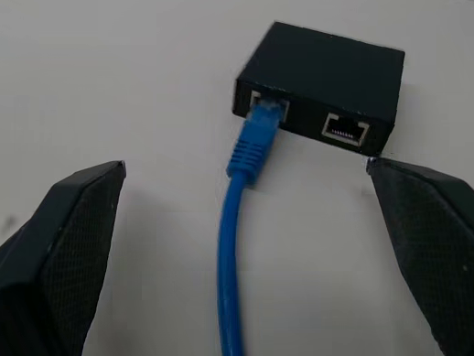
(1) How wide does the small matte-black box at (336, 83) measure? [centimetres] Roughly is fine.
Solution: The small matte-black box at (336, 83) measures 6 cm across.
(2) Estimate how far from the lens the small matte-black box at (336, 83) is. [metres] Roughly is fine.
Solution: From where the picture was taken, the small matte-black box at (336, 83) is about 0.13 m away.
